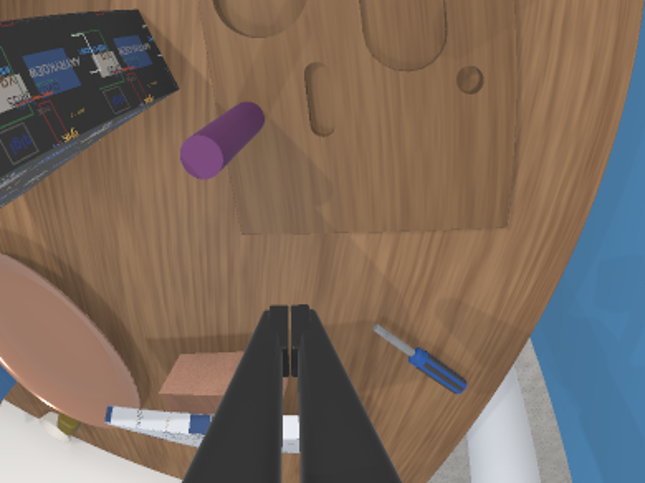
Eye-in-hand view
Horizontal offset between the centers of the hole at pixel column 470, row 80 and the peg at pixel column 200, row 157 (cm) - 11.7 centimeters
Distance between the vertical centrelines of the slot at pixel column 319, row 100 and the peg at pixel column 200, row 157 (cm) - 4.0 centimeters
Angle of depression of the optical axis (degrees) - 58 deg
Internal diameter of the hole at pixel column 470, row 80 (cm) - 1.5 centimeters
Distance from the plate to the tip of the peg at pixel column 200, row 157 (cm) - 6.4 centimeters
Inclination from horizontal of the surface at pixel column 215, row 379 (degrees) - 90 deg
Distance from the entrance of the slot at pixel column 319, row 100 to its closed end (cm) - 0.6 centimeters
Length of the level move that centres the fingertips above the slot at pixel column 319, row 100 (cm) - 4.7 centimeters
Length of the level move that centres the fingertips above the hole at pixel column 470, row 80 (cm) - 9.4 centimeters
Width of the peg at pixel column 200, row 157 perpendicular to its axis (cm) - 1.9 centimeters
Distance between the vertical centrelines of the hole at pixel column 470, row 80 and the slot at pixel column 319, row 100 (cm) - 7.7 centimeters
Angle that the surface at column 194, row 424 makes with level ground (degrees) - 63 deg
